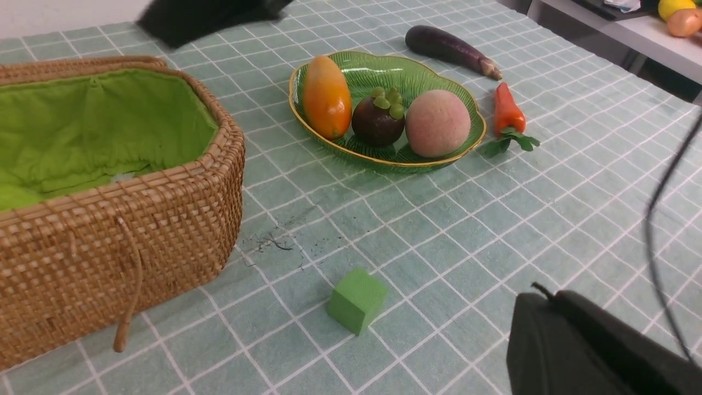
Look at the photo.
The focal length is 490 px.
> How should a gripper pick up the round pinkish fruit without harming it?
Grasp it gently around its sides with light, even pressure so it doesn't bruise.
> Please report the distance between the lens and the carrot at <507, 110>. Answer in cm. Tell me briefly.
I'd say 67.7 centimeters.
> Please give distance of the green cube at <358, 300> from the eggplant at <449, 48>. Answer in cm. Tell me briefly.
About 57.3 centimeters apart.
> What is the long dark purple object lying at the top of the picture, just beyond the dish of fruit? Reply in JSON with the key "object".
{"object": "eggplant"}
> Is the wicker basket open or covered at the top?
Open at the top
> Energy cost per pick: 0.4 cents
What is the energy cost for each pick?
The energy cost is 0.4 cents per pick.
